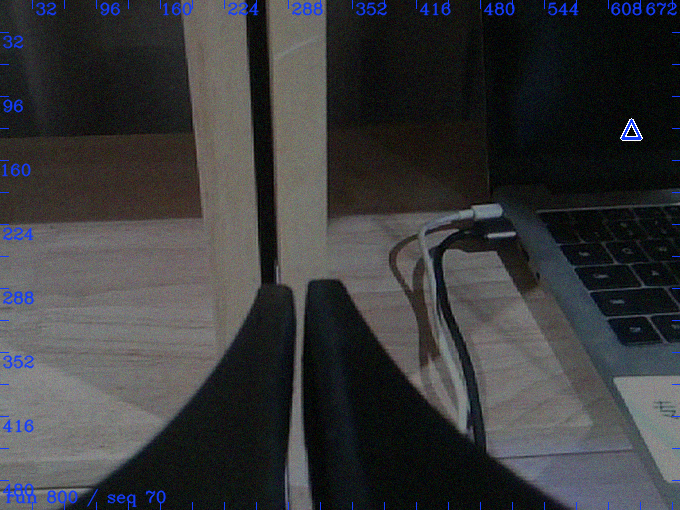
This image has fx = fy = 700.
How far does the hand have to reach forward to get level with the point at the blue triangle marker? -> approximately 315 mm
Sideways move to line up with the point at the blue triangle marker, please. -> right: 211 mm
